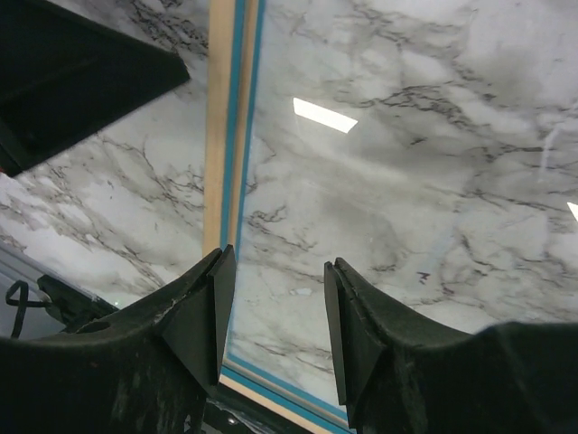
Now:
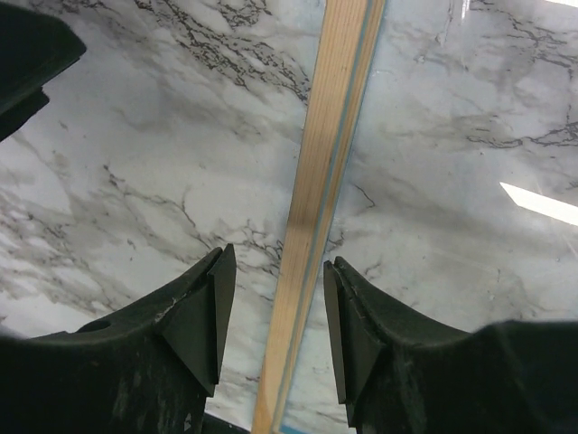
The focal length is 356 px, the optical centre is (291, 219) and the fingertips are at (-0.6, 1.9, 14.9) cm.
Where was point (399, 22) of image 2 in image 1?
[275, 4]
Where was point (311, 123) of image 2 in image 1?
[220, 84]
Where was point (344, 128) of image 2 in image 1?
[245, 89]
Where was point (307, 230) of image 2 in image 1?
[227, 173]
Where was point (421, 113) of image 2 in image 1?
[299, 78]
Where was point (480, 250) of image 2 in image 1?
[357, 196]
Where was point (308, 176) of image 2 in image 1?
[224, 129]
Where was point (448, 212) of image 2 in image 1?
[329, 161]
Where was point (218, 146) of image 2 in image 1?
[164, 103]
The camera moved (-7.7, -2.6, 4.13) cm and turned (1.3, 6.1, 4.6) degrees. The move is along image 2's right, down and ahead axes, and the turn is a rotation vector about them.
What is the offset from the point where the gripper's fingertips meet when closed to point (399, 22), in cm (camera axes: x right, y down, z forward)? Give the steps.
Match in image 1: (275, 4)
Lens distortion: small
With the camera's turn undone = (275, 4) rotated by (-1.3, -6.1, -4.6) degrees = (220, 16)
Shift in x = 220 - 399 = -179 px
Pixels from centre = 220 - 291 = -71 px
Depth = (focal length * move right - pixels from centre * move ahead) / shift = (356 * (-7.7) - (-71) * 4.13) / (-179) = (-2741.2 - (-293.23)) / (-179) = -2447.97 / (-179) = 13.7 cm
Right of the camera = (x - centre x) * depth / focal length = (399 - 291) * 13.7 / 356 = 4.2 cm
Down from the camera = (y - centre y) * depth / focal length = (22 - 219) * 13.7 / 356 = -7.6 cm
Offset = (right, down, depth) - fingertips = (4.2, -7.6, 13.7) - (-0.6, 1.9, 14.9) = (4.8, -9.5, -1.2) cm
Is that point where the fingertips would close? no
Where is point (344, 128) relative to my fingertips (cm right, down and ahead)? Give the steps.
Match in image 1: (245, 89)
Lens distortion: small
With the camera's turn undone = (245, 89) rotated by (-1.3, -6.1, -4.6) degrees = (196, 101)
Shift in x = 196 - 344 = -148 px
Pixels from centre = 196 - 291 = -95 px
Depth = (focal length * move right - pixels from centre * move ahead) / shift = (356 * (-7.7) - (-95) * 4.13) / (-148) = (-2741.2 - (-392.35)) / (-148) = -2348.85 / (-148) = 15.9 cm
Right of the camera = (x - centre x) * depth / focal length = (344 - 291) * 15.9 / 356 = 2.4 cm
Down from the camera = (y - centre y) * depth / focal length = (128 - 219) * 15.9 / 356 = -4.1 cm
Offset = (right, down, depth) - fingertips = (2.4, -4.1, 15.9) - (-0.6, 1.9, 14.9) = (3.0, -6.0, 1.0) cm
Is that point where the fingertips would close? no
